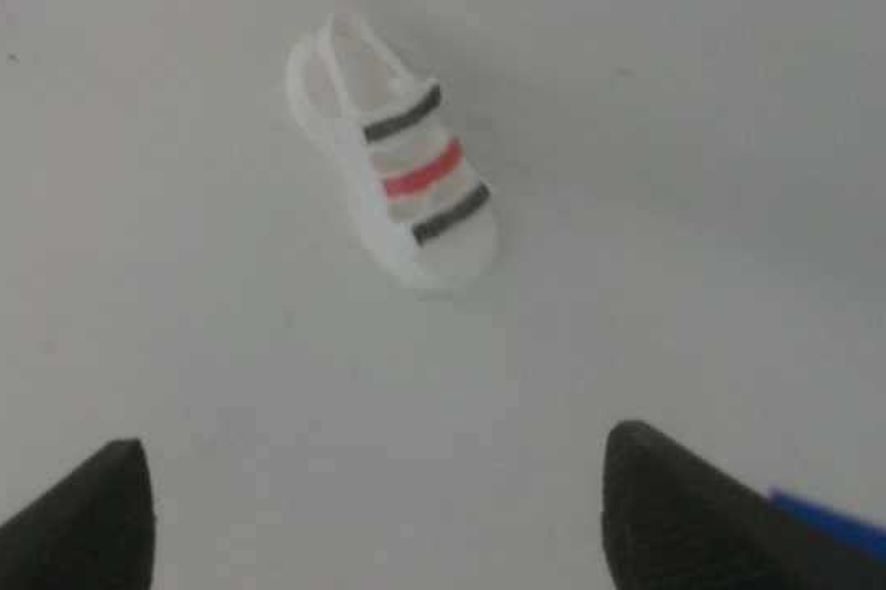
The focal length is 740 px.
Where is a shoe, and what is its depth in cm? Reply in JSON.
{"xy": [397, 158], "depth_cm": 30.9}
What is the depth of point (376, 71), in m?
0.310
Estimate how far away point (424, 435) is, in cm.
32.1
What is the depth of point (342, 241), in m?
0.339
